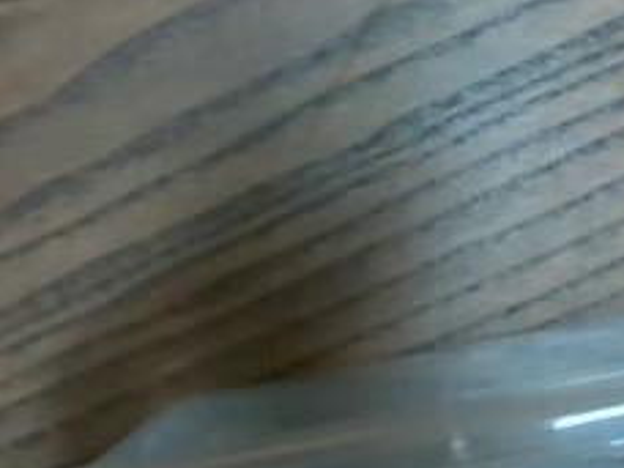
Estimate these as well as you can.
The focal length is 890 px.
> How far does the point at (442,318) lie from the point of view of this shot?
18.3 cm, roughly.
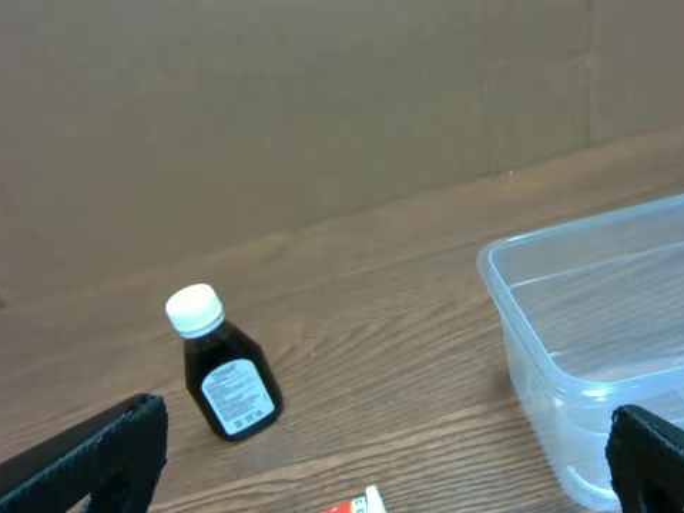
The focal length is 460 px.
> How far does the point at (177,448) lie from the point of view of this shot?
34.0 cm, roughly.
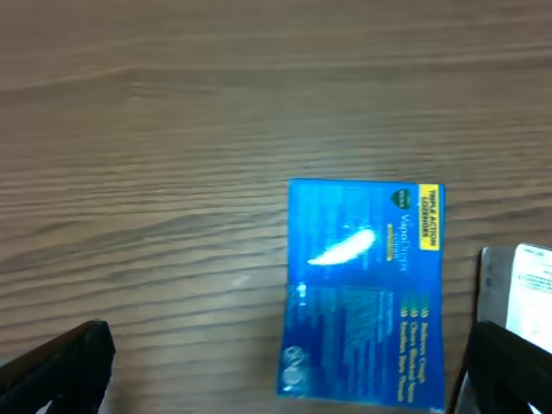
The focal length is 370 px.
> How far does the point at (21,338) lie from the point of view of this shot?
23.2 cm, roughly.
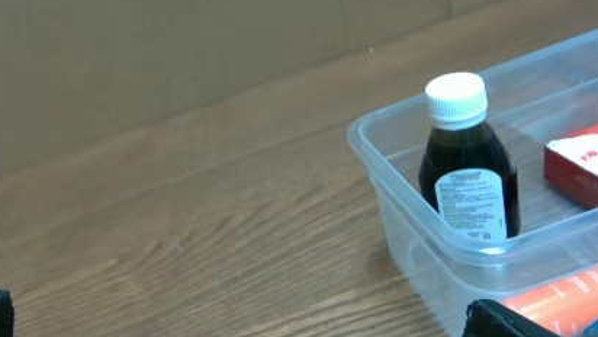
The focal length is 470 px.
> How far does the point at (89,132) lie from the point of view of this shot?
57.7 cm, roughly.
